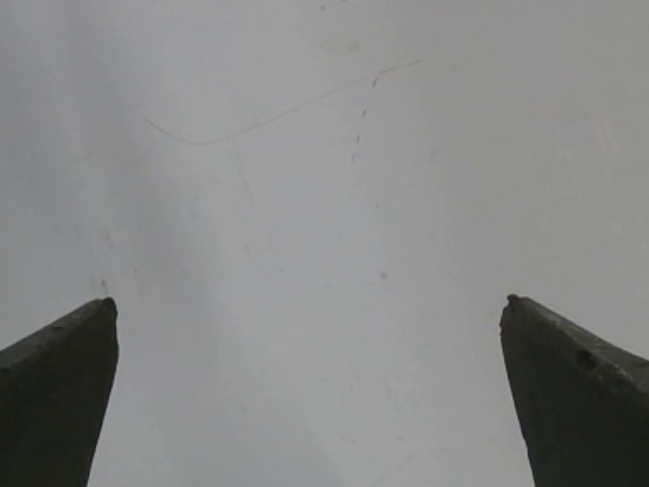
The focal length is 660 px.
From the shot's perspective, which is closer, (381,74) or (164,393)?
(381,74)

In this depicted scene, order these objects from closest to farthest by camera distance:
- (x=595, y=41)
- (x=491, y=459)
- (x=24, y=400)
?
1. (x=24, y=400)
2. (x=595, y=41)
3. (x=491, y=459)

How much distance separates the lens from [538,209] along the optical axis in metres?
0.389

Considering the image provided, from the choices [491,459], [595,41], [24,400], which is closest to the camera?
[24,400]

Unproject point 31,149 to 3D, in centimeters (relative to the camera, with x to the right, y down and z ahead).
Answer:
(-17.9, -5.8, 39.8)

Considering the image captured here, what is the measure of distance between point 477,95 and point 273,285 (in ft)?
0.542

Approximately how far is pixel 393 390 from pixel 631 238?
168mm

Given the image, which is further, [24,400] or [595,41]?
[595,41]

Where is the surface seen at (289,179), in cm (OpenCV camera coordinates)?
(-2.1, -3.8, 39.3)

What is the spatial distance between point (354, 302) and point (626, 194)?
0.172 meters

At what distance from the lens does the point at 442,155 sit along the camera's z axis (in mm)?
388

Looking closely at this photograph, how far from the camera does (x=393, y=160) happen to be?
0.390 m

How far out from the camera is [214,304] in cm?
40.3

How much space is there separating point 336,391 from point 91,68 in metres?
0.246

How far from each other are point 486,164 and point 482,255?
0.177 feet

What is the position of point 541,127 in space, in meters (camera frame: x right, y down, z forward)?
(0.127, -0.068, 0.384)

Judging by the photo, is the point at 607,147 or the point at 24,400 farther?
the point at 607,147

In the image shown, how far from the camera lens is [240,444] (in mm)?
412

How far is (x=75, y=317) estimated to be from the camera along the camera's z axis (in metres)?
0.129

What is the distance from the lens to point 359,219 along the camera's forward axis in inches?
15.51

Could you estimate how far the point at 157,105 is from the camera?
0.392 m

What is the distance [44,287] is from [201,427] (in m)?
0.131

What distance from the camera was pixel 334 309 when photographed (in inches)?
15.76
